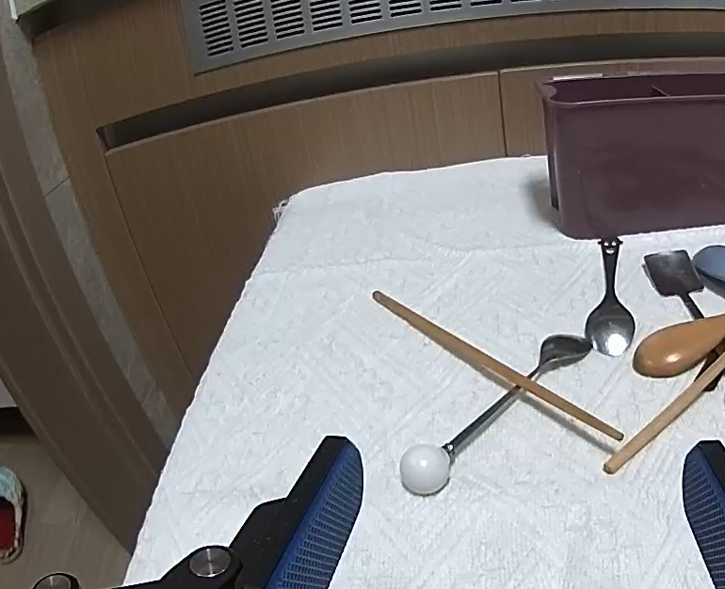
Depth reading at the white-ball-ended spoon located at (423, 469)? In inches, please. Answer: 9.6 inches.
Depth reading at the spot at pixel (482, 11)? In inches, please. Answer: 19.2 inches.
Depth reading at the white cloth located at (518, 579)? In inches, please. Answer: 7.8 inches.
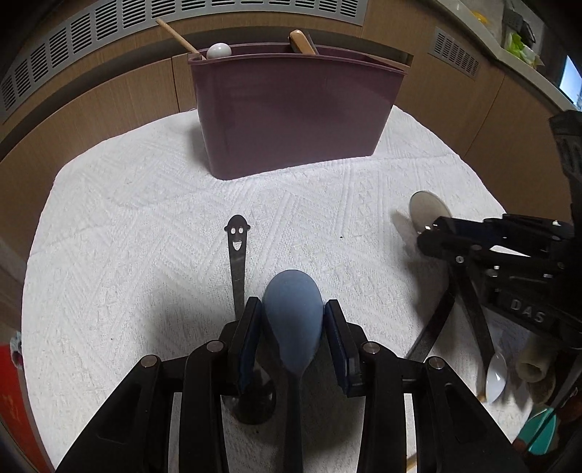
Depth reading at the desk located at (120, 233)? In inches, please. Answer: 5.6 inches.
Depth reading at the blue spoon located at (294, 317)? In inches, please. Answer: 4.1 inches.
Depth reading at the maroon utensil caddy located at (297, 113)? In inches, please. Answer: 5.9 inches.
